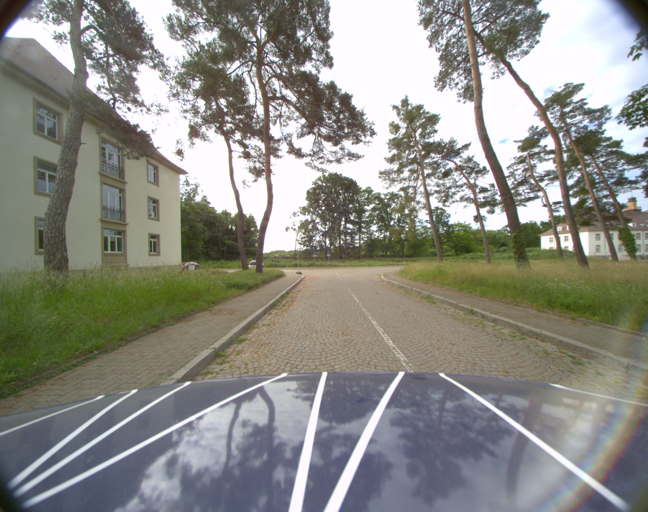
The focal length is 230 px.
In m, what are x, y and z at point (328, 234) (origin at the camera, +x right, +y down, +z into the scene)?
(1.12, -8.19, 77.47)

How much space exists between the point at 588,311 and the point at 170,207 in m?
30.8

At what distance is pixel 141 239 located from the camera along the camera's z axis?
20.8 m

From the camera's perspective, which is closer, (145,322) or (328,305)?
(145,322)

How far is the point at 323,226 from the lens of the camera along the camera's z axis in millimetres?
74604

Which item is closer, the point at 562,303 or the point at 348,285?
the point at 562,303

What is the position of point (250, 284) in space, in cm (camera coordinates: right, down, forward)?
(-379, 131, 1158)

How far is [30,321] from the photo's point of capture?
11.1ft

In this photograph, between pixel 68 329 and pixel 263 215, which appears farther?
pixel 263 215

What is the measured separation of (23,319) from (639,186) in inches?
2279

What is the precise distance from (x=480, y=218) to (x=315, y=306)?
90.3 ft

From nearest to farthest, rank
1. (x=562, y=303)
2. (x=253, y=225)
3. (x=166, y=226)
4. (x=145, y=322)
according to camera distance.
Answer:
(x=145, y=322) → (x=562, y=303) → (x=166, y=226) → (x=253, y=225)

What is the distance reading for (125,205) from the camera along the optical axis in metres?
19.1

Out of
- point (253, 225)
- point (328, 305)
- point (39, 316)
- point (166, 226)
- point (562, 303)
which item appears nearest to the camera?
point (39, 316)

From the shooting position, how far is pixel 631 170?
32625mm

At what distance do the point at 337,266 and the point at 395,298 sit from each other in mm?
30960

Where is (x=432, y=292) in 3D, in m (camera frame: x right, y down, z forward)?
(4.85, 1.54, 10.25)

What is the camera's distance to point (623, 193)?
33426 millimetres

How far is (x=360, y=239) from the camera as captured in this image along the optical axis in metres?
73.1

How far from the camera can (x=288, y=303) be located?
352 inches

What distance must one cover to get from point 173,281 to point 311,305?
14.6 feet

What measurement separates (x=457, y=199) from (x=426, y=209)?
429cm

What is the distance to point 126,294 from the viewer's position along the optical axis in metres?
4.78
